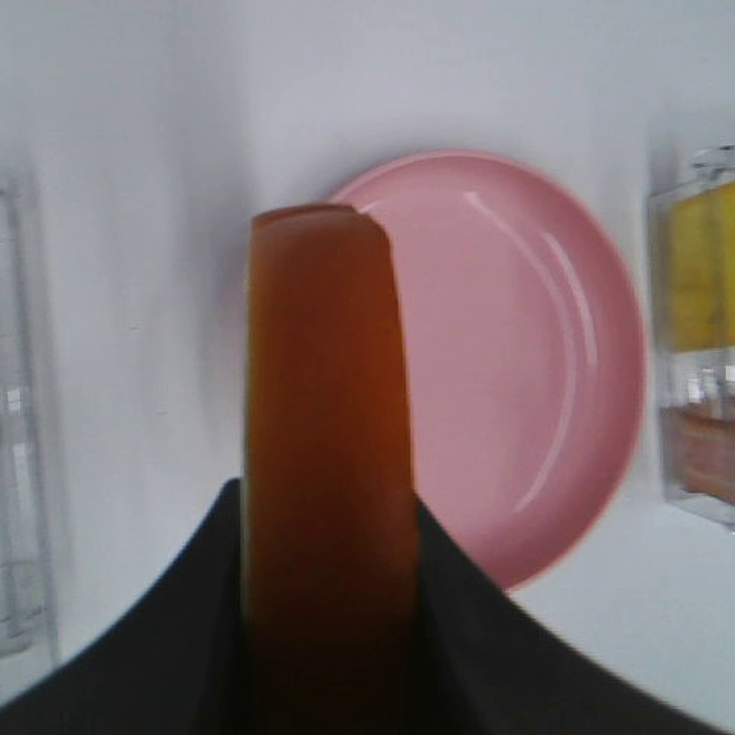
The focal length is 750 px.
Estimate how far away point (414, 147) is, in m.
0.38
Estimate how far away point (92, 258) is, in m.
0.33
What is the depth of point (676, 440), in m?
0.42
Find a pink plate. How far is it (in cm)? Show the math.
Position in the image: (518, 299)
Edge pixels: (456, 150), (571, 546)
Apparent size = sqrt((571 - 456)**2 + (546 - 150)**2) = 412 px
Real size ~ 20.0 cm
Distance = focal length * real size / apparent size = 750 * 20.0 / 412 = 36.4 cm
